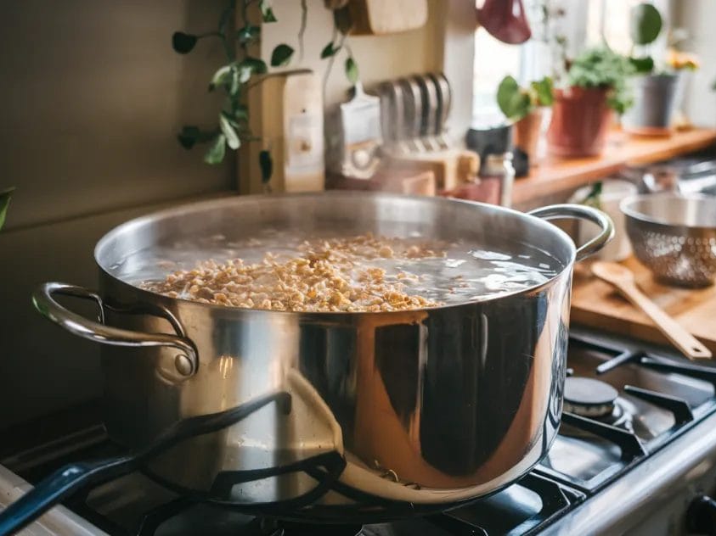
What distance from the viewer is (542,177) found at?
6.67 feet

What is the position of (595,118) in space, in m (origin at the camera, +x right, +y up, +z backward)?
(0.57, 0.36, -2.24)

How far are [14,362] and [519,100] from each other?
1.16m

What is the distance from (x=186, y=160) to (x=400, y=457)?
73cm

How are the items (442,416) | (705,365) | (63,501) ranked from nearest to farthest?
(442,416) → (63,501) → (705,365)

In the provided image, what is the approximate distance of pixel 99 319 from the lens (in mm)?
994

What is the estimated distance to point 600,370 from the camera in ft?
4.85

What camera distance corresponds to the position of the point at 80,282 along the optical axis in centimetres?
134

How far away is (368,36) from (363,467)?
95cm

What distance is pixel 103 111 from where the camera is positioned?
1317mm

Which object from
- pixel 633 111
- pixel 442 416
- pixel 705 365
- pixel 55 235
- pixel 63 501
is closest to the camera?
pixel 442 416

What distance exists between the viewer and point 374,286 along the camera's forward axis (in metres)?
1.10

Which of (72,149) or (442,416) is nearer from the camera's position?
(442,416)

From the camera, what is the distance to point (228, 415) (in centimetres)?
87

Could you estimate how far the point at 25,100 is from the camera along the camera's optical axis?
4.02 ft

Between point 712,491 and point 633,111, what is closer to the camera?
point 712,491

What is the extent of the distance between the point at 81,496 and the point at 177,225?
0.36 metres

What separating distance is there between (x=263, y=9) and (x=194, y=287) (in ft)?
1.59

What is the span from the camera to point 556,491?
1101mm

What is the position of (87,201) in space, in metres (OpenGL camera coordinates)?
(-0.38, 0.09, -1.33)

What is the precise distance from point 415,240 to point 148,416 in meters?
0.53

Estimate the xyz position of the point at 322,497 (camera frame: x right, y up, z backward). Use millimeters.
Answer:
(-34, -217, -891)

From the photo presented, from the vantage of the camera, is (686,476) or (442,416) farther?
(686,476)
